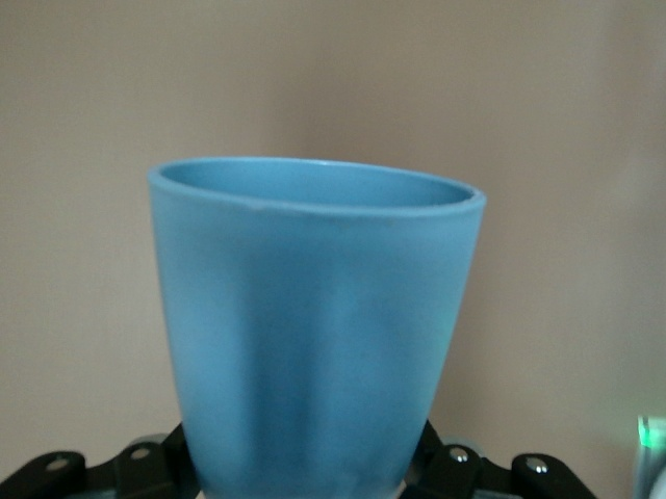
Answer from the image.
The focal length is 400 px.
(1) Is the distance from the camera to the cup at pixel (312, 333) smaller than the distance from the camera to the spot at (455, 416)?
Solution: yes
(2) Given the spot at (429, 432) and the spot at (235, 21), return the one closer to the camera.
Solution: spot at (429, 432)
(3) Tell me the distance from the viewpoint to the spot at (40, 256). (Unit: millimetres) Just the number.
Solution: 337
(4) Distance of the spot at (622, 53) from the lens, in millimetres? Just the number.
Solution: 464
